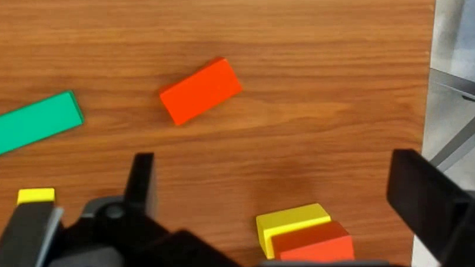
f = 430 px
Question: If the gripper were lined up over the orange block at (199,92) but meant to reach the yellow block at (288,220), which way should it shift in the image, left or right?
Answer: right

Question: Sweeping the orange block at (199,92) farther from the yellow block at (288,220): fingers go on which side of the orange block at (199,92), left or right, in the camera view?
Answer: right

